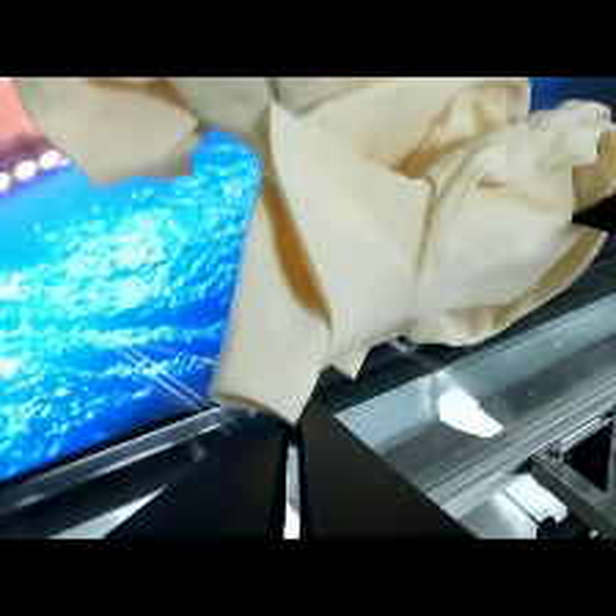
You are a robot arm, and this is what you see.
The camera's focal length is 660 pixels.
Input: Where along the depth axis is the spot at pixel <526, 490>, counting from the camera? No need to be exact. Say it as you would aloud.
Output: Fifty-seven centimetres.
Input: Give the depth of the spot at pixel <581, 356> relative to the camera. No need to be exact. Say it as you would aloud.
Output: Fifty-seven centimetres.
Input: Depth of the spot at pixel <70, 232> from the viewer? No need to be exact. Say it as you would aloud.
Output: Thirty-one centimetres.
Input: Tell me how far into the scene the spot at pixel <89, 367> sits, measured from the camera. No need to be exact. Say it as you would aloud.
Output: Thirty-four centimetres.
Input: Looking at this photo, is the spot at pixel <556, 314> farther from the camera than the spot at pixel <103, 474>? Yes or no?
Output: Yes.
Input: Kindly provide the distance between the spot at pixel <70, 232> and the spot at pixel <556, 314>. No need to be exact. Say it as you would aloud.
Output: Thirty-nine centimetres.
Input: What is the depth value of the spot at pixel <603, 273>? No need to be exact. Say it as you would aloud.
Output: Fifty-eight centimetres.
